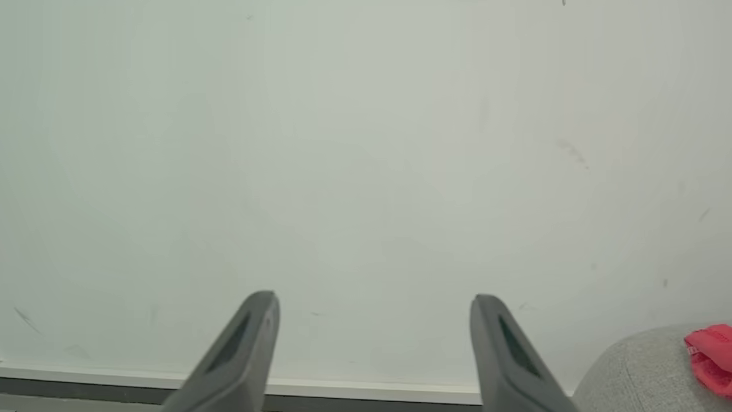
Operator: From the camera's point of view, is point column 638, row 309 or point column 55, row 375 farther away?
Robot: That's point column 55, row 375.
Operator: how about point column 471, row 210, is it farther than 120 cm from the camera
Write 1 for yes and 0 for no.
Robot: 0
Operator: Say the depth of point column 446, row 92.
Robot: 59.3 cm or so.
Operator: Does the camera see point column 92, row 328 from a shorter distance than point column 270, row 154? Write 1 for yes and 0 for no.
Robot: 0
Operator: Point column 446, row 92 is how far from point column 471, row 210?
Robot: They're about 14.8 cm apart.
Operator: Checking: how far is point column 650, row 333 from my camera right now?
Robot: 40.3 cm or so.
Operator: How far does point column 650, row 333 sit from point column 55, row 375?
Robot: I'd say 96.1 cm.
